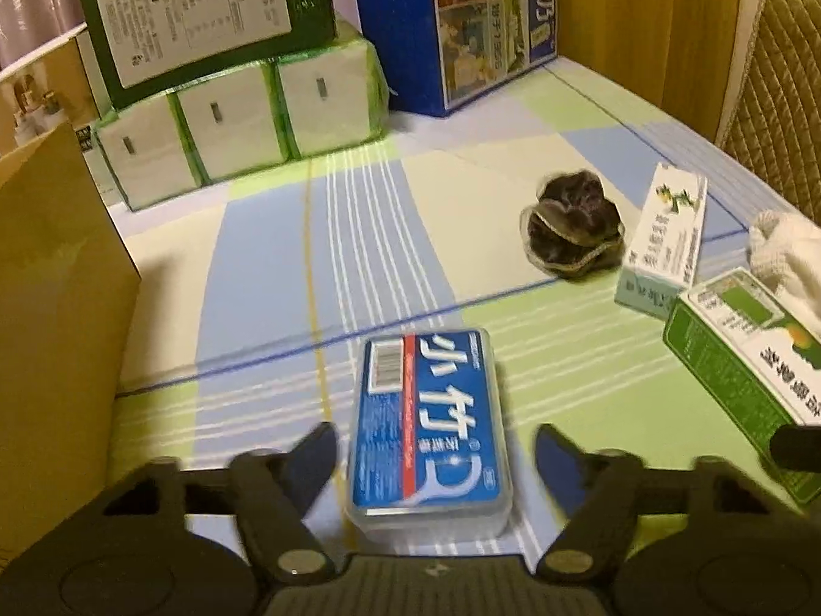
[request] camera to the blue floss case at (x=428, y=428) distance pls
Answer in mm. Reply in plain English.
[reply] From where the picture was taken, the blue floss case at (x=428, y=428) is about 156 mm away.
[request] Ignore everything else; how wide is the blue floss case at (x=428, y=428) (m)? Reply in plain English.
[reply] A gripper closing on the blue floss case at (x=428, y=428) needs an opening of about 0.054 m.
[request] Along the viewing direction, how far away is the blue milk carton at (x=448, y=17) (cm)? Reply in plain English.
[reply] From where the picture was taken, the blue milk carton at (x=448, y=17) is about 34.7 cm away.
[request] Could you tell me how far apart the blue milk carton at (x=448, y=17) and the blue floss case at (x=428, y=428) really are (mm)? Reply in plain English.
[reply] In the real scene, the blue milk carton at (x=448, y=17) and the blue floss case at (x=428, y=428) are separated by 365 mm, point to point.
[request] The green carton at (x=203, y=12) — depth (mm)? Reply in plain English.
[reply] The green carton at (x=203, y=12) lies at roughly 259 mm from the camera.
